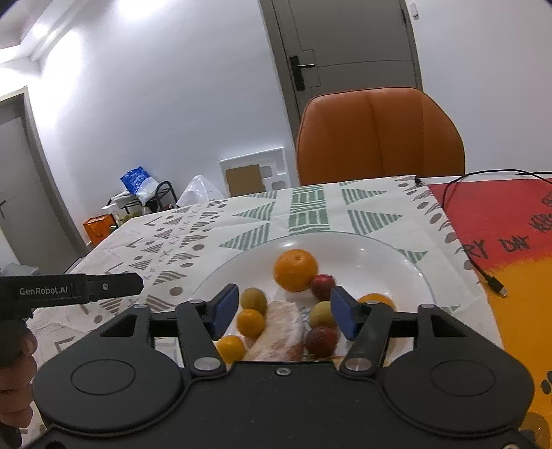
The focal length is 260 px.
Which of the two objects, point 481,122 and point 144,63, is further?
point 144,63

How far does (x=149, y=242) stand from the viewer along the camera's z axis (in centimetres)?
43.1

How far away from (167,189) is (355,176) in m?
1.608

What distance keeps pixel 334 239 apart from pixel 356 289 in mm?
57

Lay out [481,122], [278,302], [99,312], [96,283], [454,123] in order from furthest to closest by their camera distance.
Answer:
[454,123]
[481,122]
[99,312]
[278,302]
[96,283]

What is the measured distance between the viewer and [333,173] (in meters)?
0.639

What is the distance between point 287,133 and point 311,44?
1.983 ft

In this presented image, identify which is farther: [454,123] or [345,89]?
[345,89]

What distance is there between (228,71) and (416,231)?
5.212ft

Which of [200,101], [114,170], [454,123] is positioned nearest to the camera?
[454,123]

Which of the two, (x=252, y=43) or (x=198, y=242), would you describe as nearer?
(x=198, y=242)

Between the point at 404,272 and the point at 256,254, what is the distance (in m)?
0.149

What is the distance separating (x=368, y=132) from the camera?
25.68 inches

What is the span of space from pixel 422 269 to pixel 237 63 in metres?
1.628

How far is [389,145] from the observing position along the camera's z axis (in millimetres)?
655

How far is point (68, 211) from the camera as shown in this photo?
2027 millimetres

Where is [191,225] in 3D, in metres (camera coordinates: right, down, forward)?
(-0.166, -0.004, 0.445)

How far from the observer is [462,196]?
0.342 metres

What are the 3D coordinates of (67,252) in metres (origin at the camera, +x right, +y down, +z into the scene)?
(-2.363, 0.272, 2.065)

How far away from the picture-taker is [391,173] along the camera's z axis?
2.223 ft

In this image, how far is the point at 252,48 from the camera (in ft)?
4.291

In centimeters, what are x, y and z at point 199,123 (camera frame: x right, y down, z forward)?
(-57.7, -71.9, 161.3)

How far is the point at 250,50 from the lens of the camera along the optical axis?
1320 mm
